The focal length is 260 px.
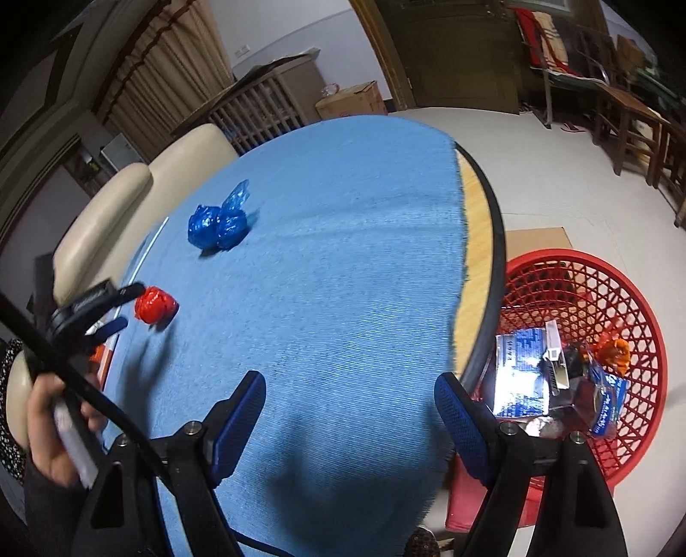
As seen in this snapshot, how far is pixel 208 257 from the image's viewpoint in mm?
361

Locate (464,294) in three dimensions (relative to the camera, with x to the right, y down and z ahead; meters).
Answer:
(0.085, -0.005, 0.176)

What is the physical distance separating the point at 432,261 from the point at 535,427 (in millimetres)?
201

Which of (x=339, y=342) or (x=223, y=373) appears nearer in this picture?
(x=339, y=342)

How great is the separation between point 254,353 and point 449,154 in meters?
0.320

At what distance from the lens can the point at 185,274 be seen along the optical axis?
36.9 cm

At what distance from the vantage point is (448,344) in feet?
0.534

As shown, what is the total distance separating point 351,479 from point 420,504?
0.151ft

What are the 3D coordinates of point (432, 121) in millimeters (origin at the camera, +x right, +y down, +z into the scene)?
(674, -1428, 1639)

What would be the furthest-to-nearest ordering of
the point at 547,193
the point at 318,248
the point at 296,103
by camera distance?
the point at 296,103
the point at 547,193
the point at 318,248

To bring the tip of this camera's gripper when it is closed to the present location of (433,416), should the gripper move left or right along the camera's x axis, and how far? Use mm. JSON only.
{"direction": "right", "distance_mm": 51}

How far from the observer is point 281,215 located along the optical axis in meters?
0.334

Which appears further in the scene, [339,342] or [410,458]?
[339,342]

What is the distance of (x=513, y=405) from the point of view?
19.8cm

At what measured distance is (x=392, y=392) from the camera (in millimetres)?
160

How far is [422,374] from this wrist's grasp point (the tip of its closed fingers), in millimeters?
56

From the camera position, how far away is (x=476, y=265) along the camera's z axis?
185mm

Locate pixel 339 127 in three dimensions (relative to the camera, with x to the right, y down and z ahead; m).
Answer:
(-0.017, -0.371, 0.472)

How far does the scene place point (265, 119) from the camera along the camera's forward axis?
67.61 inches

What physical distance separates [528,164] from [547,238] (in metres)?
1.145

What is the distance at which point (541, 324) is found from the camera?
27.5cm

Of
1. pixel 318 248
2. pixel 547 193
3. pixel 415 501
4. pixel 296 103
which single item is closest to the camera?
pixel 415 501

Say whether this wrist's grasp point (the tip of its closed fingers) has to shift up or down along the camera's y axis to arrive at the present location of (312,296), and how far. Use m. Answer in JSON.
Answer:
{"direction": "up", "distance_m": 0.041}

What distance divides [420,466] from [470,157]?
325 mm

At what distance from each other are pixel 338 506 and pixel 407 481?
0.047m

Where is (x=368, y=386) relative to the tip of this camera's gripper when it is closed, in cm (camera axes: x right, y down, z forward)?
(1.3, 2.0, 3.9)
